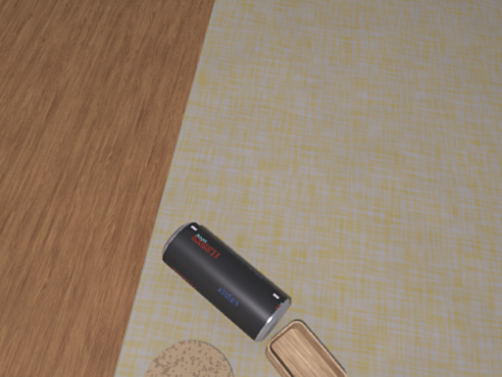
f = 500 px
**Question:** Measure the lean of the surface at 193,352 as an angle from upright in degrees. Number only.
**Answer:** 90

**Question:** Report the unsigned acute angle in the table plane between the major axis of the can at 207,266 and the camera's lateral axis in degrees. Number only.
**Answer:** 40

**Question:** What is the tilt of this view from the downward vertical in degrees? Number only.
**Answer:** 32

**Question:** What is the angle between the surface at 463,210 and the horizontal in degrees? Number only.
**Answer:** 0

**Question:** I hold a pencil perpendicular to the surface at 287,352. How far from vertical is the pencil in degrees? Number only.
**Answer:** 0

